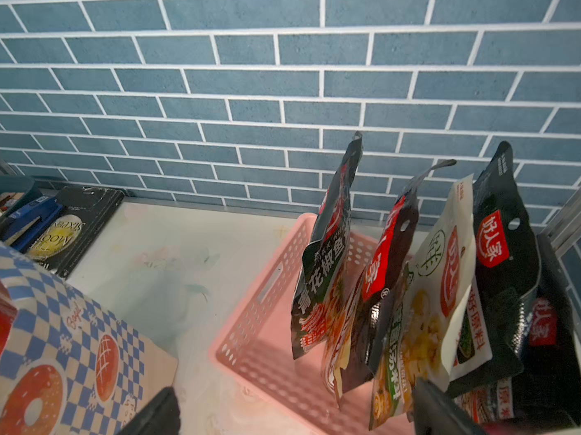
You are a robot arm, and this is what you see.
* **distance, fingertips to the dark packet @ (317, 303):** 22.7 centimeters
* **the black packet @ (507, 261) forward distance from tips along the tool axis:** 10.8 centimeters
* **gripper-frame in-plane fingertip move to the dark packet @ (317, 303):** Right: 3.0 centimeters and down: 11.7 centimeters
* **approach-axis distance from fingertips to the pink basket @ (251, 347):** 23.6 centimeters
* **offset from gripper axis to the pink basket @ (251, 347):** Left: 5.9 centimeters and down: 23.1 centimeters
